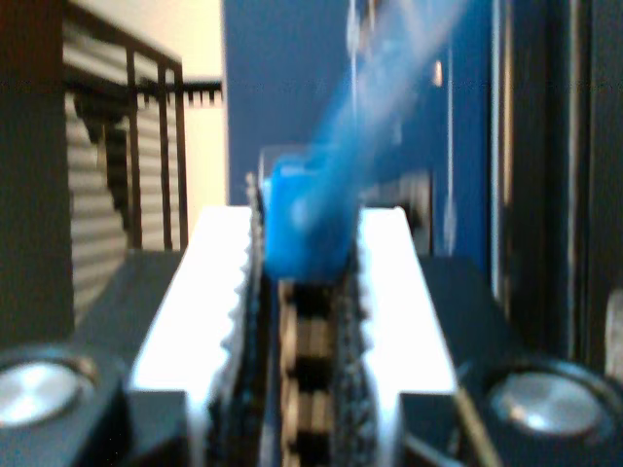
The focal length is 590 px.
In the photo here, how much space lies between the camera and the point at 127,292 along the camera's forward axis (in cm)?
8.3

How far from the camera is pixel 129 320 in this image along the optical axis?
76 mm

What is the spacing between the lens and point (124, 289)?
8.3 cm
